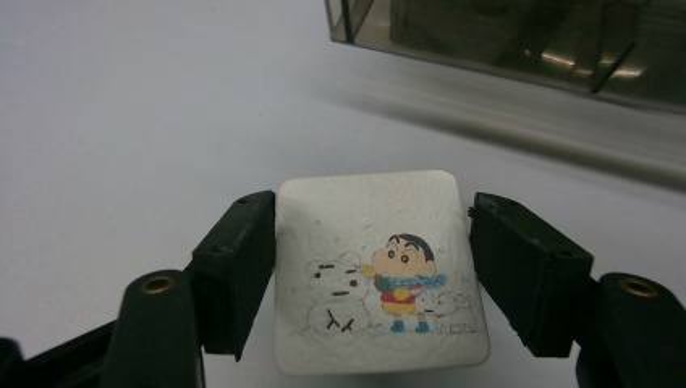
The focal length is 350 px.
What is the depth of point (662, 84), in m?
0.09
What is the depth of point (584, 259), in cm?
6.3
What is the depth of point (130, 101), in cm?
20.1
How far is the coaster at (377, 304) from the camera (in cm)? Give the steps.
True size ≈ 4.8 cm
Opposite edges: (275, 279), (472, 267)
Size in pixels = sqrt((472 - 275)^2 + (279 - 267)^2) = 197 px
Depth = focal length * true size / size in pixels = 350 * 4.8 / 197 = 8.5 cm
